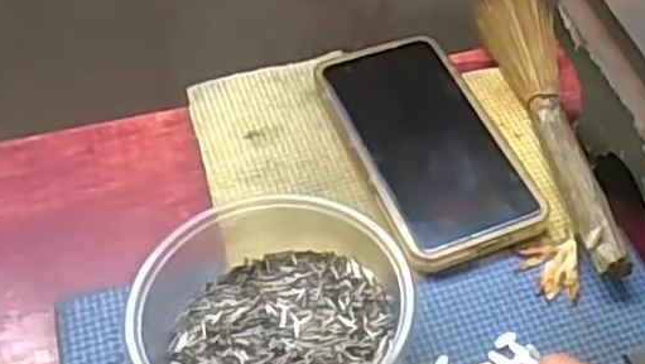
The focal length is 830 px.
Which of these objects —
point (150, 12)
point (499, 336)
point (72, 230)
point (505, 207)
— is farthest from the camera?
point (150, 12)

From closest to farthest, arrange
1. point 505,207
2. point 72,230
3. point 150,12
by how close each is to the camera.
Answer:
point 505,207, point 72,230, point 150,12

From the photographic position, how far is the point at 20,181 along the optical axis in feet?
1.557

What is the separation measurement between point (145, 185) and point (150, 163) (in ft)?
0.052

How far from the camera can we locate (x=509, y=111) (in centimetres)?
47.7

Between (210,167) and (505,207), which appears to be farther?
(210,167)

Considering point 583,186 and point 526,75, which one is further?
point 526,75

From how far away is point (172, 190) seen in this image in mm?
469

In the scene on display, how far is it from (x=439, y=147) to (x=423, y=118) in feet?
0.075

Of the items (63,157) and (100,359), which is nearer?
(100,359)

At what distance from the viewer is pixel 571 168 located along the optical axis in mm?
418

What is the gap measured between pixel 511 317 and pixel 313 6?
364 mm

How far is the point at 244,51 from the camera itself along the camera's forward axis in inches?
27.45

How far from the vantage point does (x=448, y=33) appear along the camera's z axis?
26.64 inches

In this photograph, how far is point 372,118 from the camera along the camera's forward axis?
45.4 centimetres

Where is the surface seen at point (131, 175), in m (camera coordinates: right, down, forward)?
(-0.103, -0.003, 0.477)

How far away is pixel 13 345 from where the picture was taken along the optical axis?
0.406 metres

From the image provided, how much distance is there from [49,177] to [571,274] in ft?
0.929

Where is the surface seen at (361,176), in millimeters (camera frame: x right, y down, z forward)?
(21, -3, 444)

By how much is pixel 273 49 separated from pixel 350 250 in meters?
0.351

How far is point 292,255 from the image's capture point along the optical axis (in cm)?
39.1

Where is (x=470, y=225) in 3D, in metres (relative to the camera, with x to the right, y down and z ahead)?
(0.073, 0.021, 0.405)

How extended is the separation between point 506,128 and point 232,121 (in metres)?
0.155
